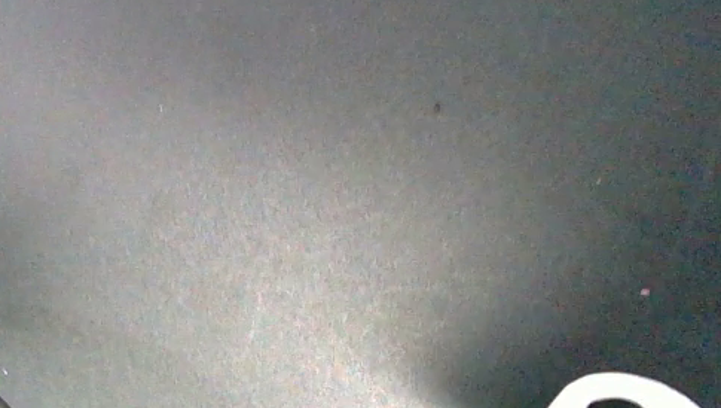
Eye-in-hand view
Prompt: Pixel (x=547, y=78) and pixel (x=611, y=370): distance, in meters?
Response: ~0.055 m

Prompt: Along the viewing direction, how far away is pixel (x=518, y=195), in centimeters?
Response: It's about 13.1 cm away.

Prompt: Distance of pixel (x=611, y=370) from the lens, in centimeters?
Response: That's 12.5 cm.

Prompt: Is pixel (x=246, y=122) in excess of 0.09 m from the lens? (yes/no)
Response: Yes.

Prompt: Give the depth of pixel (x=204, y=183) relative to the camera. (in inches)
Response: Roughly 6.6 in from the viewpoint.

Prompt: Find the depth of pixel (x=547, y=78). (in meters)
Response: That's 0.128 m.

